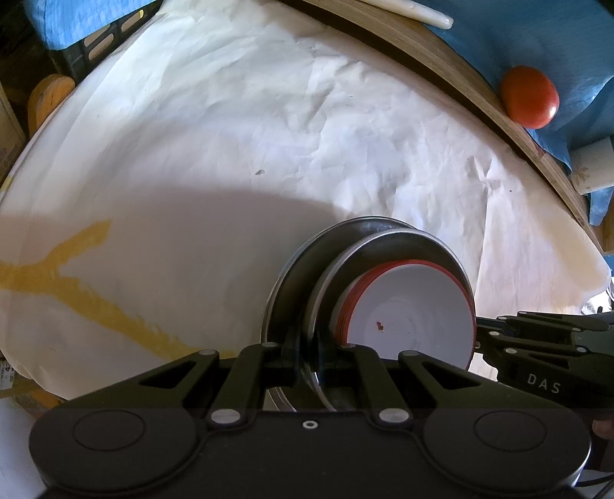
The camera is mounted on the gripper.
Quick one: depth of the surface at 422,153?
0.257 metres
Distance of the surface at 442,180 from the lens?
0.262 metres
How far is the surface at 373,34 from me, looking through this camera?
0.216 metres
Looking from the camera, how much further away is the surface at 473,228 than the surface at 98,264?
0.116 metres
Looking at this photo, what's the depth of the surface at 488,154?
0.286 metres
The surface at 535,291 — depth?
0.301 metres
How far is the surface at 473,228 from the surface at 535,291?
0.154 metres
